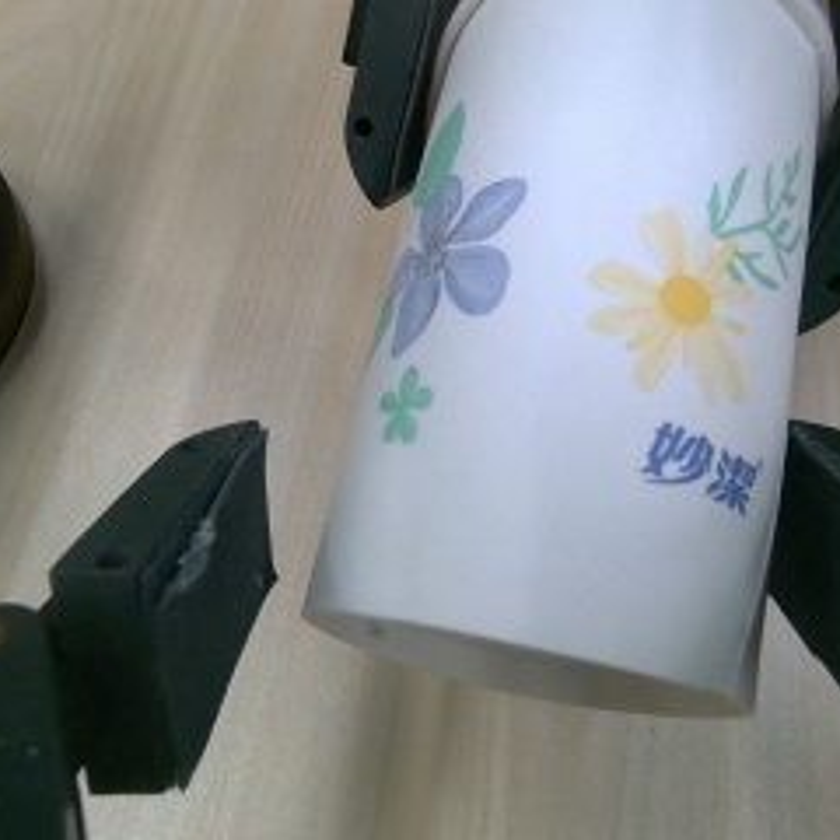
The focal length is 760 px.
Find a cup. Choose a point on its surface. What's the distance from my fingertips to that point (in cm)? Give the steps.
Where the fingertips would meet: at (514, 463), depth ≈ 11.2 cm
Cup: at (551, 526), depth ≈ 7.3 cm
Ahead = object depth − fingertip depth = 7.3 − 11.2 = -3.9 cm
Right of the fingertips ≈ 0.0 cm
Down from the fingertips ≈ 0.4 cm
Straight-line distance = √(ahead² + right² + down²) = √((-3.9)² + 0.0² + 0.4²) = 3.9 cm
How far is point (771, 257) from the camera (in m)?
0.085
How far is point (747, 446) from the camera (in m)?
0.081
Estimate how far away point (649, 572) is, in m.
0.074
